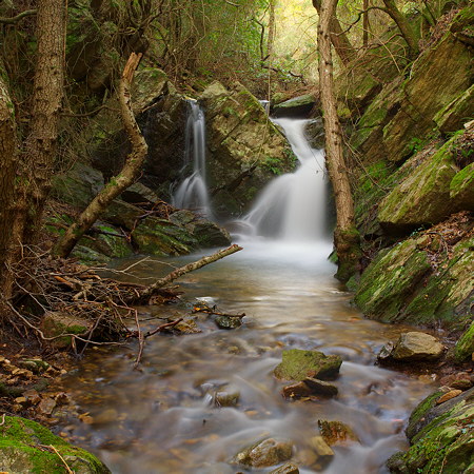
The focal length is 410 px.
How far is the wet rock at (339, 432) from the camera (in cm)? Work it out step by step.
Opposite edges: (319, 432), (354, 432)
True span ≈ 23.2 cm
Span in the image = 354 − 319 = 35 px
Depth = focal length × true span ÷ span in the image = 410 × 23.2 ÷ 35 = 271.8 cm
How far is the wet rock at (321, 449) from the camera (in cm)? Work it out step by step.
Opposite edges: (317, 435), (326, 464)
True span ≈ 19.4 cm
Span in the image = √((326 − 317)² + (464 − 435)²) = 30 px
Depth = focal length × true span ÷ span in the image = 410 × 19.4 ÷ 30 = 265.1 cm
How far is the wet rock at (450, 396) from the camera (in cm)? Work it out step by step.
Opposite edges: (436, 403), (461, 390)
True span ≈ 17.6 cm
Span in the image = √((461 − 436)² + (403 − 390)²) = 28 px
Depth = focal length × true span ÷ span in the image = 410 × 17.6 ÷ 28 = 257.7 cm
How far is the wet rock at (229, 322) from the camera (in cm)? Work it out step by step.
Opposite edges: (214, 321), (241, 322)
True span ≈ 31.7 cm
Span in the image = √((241 − 214)² + (322 − 321)²) = 27 px
Depth = focal length × true span ÷ span in the image = 410 × 31.7 ÷ 27 = 481.4 cm
